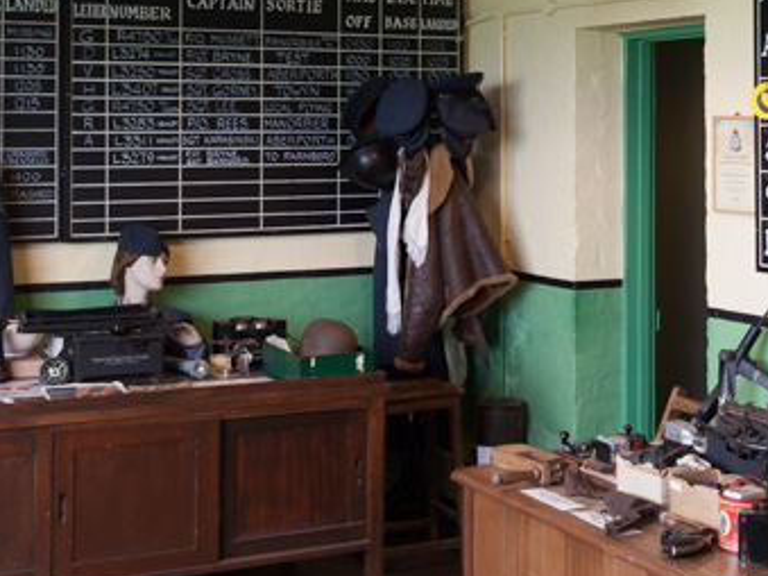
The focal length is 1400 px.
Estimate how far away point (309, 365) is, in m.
5.500
